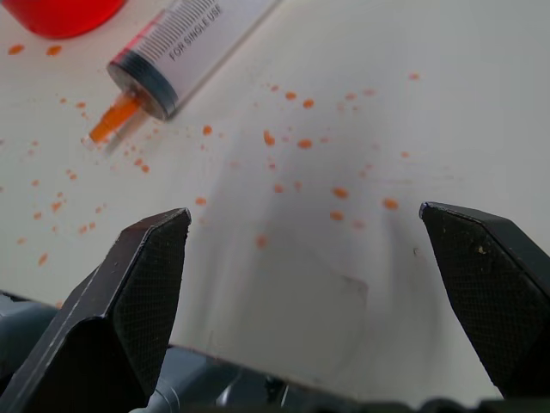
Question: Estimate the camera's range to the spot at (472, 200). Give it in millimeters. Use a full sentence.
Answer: The spot at (472, 200) has a depth from the camera of 140mm.

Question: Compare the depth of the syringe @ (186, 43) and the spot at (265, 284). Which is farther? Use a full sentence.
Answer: Of the pair the syringe @ (186, 43) and the spot at (265, 284), the one farther out is the syringe @ (186, 43).

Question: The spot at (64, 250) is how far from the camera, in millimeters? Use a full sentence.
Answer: Along the camera's viewing axis, the spot at (64, 250) is 162mm out.

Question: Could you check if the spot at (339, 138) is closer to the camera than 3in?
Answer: No.

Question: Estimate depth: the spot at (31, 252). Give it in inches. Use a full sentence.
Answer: The depth of the spot at (31, 252) is 6.5in.

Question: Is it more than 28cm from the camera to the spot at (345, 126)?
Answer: No.

